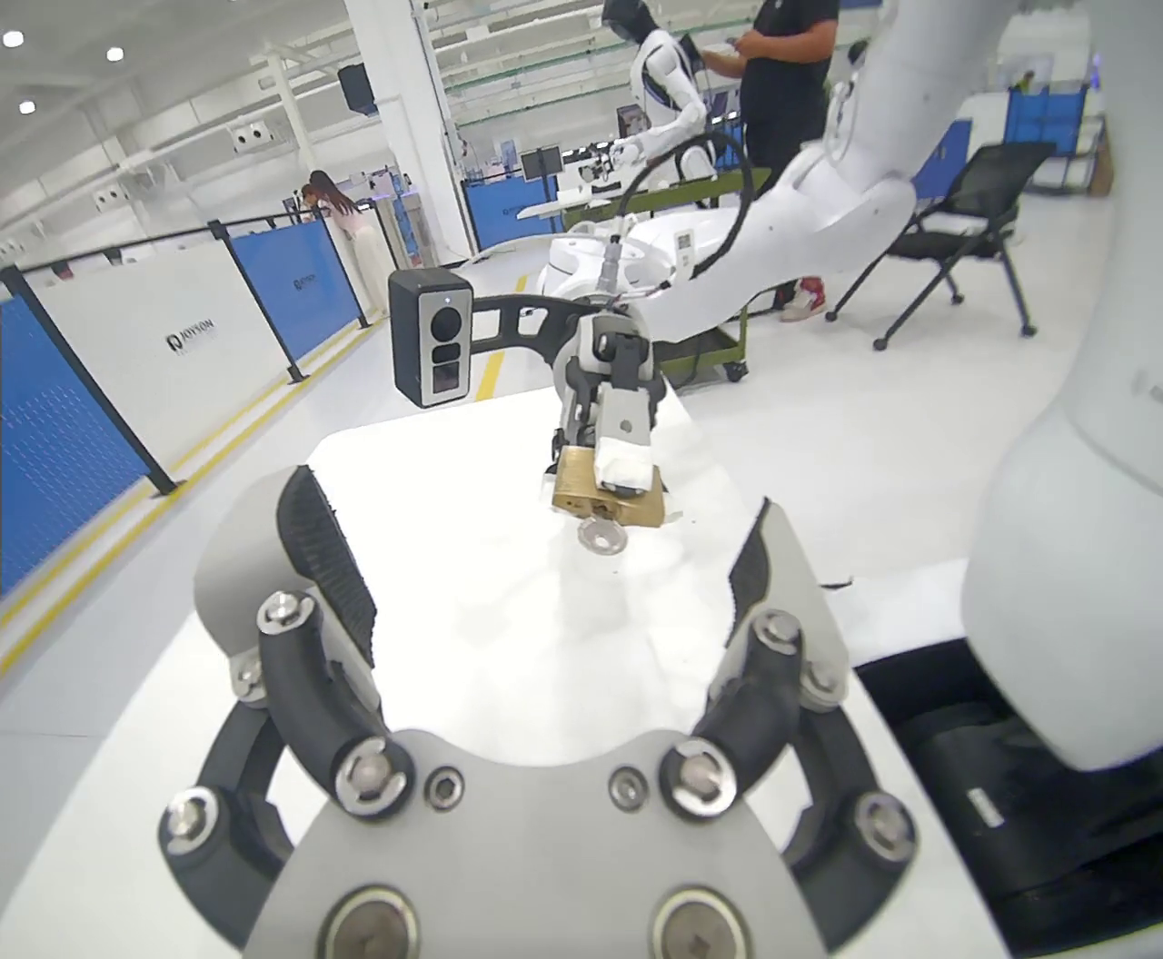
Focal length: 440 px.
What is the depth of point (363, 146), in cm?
449.1
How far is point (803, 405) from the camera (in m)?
1.65
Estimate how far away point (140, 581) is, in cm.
154.2
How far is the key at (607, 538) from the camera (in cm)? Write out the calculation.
True size ≈ 2.0 cm
Edges: (578, 532), (627, 542)
Apparent size = sqrt((627 - 578)^2 + (542 - 532)^2) = 50 px
Depth = focal length * true size / apparent size = 440 * 2.0 / 50 = 17.6 cm
